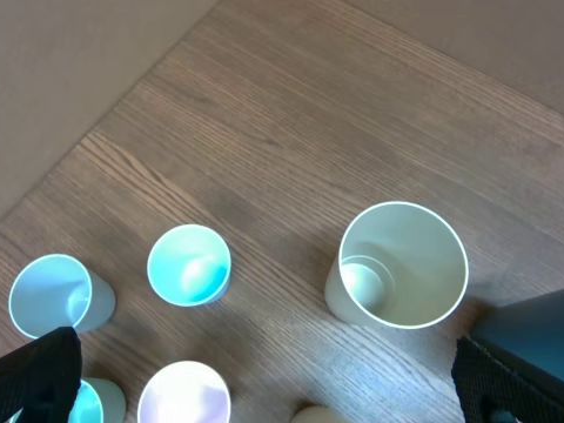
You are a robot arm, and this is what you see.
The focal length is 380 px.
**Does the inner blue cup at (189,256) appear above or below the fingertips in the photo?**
above

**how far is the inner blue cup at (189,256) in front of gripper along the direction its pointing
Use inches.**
11.1 inches

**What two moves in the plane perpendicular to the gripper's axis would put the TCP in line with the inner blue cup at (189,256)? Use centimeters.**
left 8.8 centimeters, down 15.4 centimeters

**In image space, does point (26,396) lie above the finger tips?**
no

